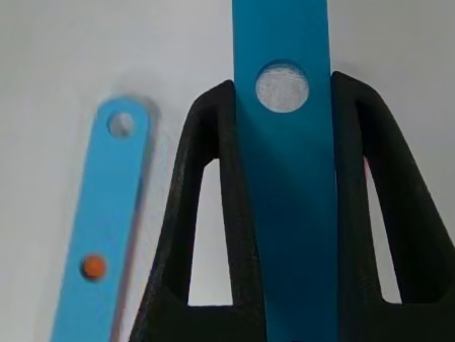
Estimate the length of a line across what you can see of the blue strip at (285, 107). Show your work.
True size ≈ 1.8 cm
Endpoints: (237, 110), (331, 106)
Size in pixels = √((331 − 237)² + (110 − 106)²) = 94 px
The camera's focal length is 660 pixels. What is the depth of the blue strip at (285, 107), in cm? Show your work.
Distance = focal length × true size ÷ size in pixels = 660 × 1.8 ÷ 94 = 12.6 cm
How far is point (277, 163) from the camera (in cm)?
12.3
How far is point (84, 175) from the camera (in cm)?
22.9
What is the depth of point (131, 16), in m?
0.250
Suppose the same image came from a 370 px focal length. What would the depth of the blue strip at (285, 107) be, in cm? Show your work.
Distance = focal length × true size ÷ size in pixels = 370 × 1.8 ÷ 94 = 7.1 cm
